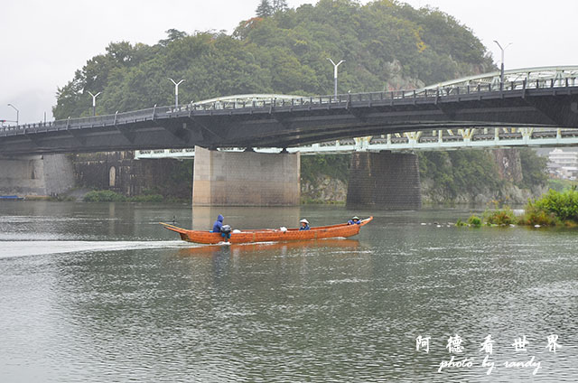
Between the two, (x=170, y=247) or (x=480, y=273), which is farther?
(x=170, y=247)

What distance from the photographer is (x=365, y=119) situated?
7531cm

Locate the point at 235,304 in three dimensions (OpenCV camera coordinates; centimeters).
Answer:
(-156, 328, 2122)

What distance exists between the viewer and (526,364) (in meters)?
14.9

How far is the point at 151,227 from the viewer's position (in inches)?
2147

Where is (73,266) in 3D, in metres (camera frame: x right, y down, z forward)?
(-8.77, 3.07, 29.83)

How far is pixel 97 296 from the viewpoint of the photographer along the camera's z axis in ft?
74.0

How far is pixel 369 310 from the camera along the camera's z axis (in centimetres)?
2056

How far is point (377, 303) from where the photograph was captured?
21766 millimetres

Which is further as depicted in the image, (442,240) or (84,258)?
(442,240)

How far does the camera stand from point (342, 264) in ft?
103

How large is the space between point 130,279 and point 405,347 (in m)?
12.9

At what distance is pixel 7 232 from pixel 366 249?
24102 mm

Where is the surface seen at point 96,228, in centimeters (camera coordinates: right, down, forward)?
(-1367, 266, 5194)

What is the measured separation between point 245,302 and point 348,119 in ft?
187

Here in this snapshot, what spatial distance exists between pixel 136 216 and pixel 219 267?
1768 inches

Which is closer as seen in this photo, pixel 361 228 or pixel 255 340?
pixel 255 340

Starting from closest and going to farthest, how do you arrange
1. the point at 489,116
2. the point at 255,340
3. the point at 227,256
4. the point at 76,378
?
the point at 76,378
the point at 255,340
the point at 227,256
the point at 489,116

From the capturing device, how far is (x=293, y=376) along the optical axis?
1408 centimetres

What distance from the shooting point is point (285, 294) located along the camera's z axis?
23.2 m

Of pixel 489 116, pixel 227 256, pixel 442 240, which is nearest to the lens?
pixel 227 256

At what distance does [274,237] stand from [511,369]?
2622 cm

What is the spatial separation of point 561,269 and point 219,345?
18.1 metres
